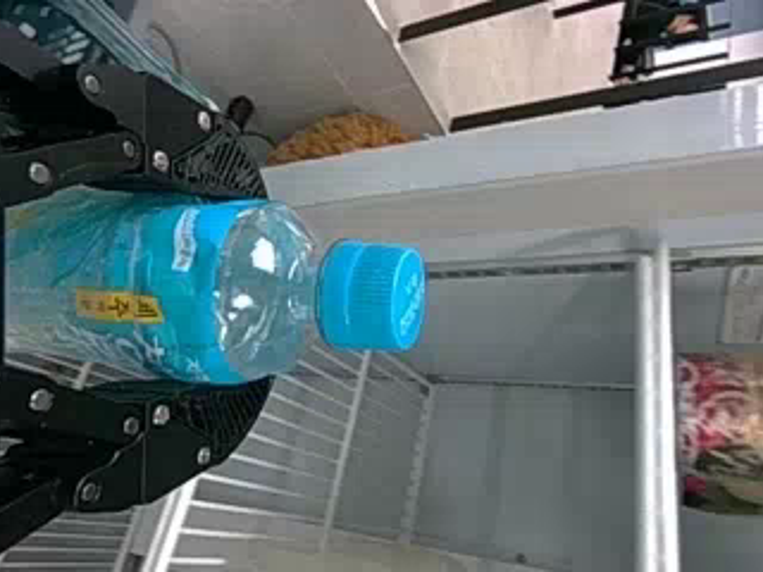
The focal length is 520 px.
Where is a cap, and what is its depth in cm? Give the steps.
Pixel: (370, 287)
Opposite edges: (318, 295), (423, 295)
Span in pixels = 423 - 318 = 105 px
Real span ≈ 3.2 cm
Distance from the camera = focal length * real span / span in pixels = 520 * 3.2 / 105 = 15.8 cm
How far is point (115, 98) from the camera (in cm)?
11.9
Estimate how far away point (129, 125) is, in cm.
12.3
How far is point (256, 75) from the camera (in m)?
1.236
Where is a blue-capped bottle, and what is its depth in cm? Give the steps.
Pixel: (170, 287)
Opposite edges: (208, 379), (220, 203)
Span in pixels = sqrt((220 - 208)^2 + (379 - 203)^2) = 176 px
Real span ≈ 4.9 cm
Distance from the camera = focal length * real span / span in pixels = 520 * 4.9 / 176 = 14.5 cm
